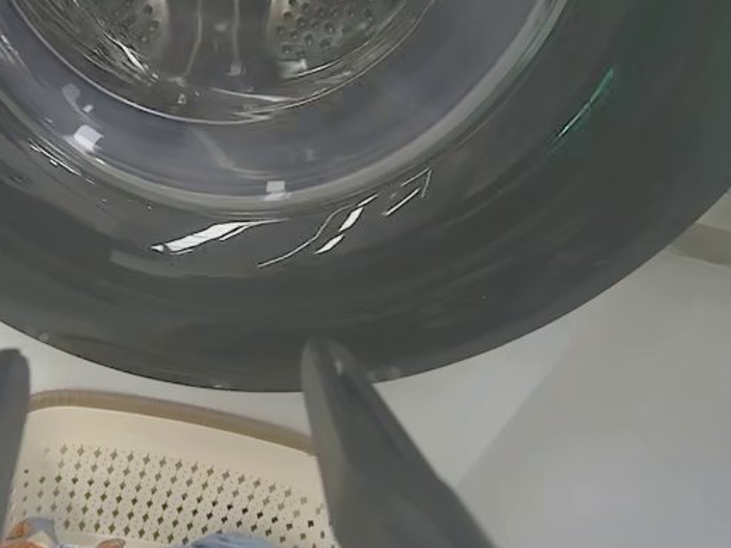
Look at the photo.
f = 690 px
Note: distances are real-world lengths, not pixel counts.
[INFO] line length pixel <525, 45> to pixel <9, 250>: 28.8 cm.
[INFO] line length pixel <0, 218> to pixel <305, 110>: 18.4 cm.
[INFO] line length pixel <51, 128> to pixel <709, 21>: 31.6 cm.
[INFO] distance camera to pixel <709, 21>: 33.9 cm.
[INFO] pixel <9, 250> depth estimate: 35.3 cm.
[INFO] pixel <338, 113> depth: 40.5 cm.
